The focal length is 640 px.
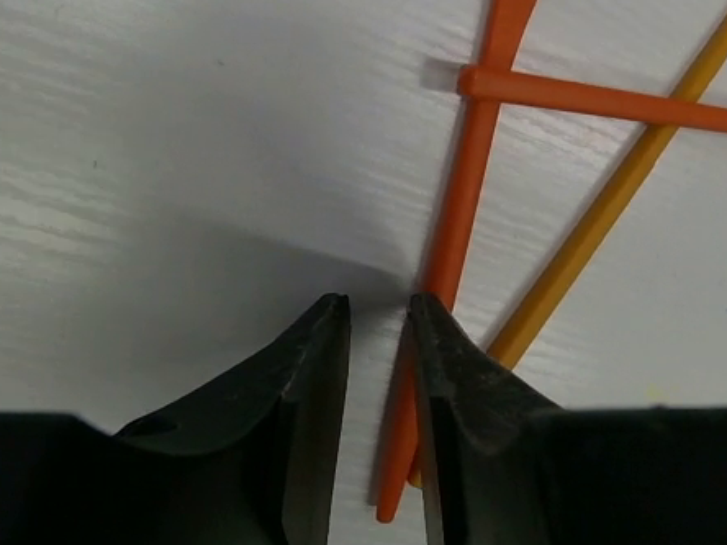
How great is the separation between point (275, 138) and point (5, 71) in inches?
2.04

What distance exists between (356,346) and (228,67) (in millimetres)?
71

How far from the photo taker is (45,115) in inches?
4.94

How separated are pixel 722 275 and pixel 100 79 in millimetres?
168

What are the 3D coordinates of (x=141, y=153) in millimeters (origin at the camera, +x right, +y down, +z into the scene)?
(-45, -24, 132)

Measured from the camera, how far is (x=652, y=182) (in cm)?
16.3

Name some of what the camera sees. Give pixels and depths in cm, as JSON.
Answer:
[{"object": "yellow-orange stick", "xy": [637, 161], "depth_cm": 15.8}, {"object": "orange knife", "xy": [456, 202], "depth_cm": 14.9}]

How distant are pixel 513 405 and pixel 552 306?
0.09 meters

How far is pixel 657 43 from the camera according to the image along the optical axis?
15.0 centimetres

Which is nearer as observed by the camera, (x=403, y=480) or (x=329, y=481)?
(x=329, y=481)

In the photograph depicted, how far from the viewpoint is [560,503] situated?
34mm

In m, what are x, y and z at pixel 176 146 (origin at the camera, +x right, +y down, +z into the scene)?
(-0.039, -0.026, 0.133)

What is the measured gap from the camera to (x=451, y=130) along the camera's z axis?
14.5 cm

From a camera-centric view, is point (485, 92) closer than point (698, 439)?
No

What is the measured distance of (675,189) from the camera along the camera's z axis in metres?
0.17

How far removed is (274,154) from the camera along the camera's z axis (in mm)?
138

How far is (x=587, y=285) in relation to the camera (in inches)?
6.64

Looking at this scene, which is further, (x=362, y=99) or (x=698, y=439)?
(x=362, y=99)
